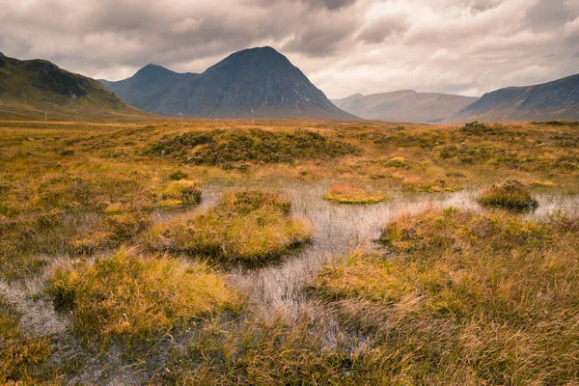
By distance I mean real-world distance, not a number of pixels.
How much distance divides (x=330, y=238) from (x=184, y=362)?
289 inches

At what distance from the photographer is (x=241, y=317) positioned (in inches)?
265

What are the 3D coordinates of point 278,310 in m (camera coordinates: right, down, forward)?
(-0.27, 2.81, 6.53)

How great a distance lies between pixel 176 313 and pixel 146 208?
32.1ft

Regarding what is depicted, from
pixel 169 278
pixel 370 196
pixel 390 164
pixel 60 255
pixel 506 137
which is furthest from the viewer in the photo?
pixel 506 137

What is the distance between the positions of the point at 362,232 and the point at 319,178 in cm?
1202

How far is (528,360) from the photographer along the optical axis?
4.99m

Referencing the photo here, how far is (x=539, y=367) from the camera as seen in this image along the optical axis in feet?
15.9

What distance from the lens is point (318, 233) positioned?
12.1 metres

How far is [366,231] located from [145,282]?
881 cm

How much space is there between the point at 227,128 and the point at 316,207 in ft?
89.9

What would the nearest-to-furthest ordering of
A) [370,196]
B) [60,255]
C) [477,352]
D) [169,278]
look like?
[477,352]
[169,278]
[60,255]
[370,196]

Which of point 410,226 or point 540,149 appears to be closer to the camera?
point 410,226

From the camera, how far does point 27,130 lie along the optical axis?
52.8 m

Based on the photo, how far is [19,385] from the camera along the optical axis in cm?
452

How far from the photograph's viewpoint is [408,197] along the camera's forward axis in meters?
17.8

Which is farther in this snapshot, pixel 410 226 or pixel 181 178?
pixel 181 178

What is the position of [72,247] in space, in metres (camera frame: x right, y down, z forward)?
(-7.87, 1.98, 9.91)

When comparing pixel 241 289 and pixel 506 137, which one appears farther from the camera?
pixel 506 137

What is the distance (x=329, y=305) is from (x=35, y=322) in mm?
6913

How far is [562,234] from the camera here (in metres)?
10.7

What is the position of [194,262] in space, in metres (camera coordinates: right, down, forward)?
(-3.21, 2.36, 9.20)

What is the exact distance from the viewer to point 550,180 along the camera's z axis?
69.1ft
